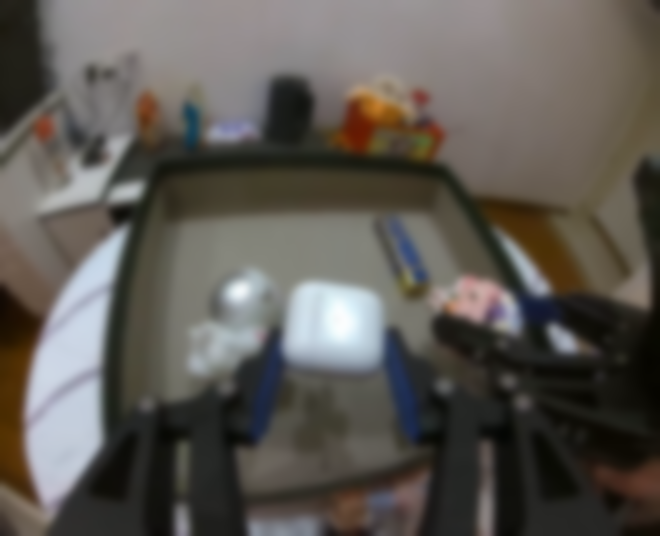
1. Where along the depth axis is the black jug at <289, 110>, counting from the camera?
The camera is 30.1 in from the black jug at <289, 110>.
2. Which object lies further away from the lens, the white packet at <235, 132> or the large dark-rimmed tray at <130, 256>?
My answer is the white packet.
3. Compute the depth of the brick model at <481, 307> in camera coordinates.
I'd estimate 5.9 in.
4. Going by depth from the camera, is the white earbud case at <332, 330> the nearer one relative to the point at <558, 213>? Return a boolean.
True
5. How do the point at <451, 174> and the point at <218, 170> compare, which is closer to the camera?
Looks like the point at <218, 170>.
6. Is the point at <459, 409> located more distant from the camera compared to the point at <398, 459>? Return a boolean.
False
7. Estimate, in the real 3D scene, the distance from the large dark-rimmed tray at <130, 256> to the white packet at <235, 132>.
My estimate is 33.5 in.
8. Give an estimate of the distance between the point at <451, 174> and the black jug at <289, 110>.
I'd say 27.8 in.
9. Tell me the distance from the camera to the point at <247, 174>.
That's 8.5 in.
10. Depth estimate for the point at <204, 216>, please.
8.9 in, roughly.
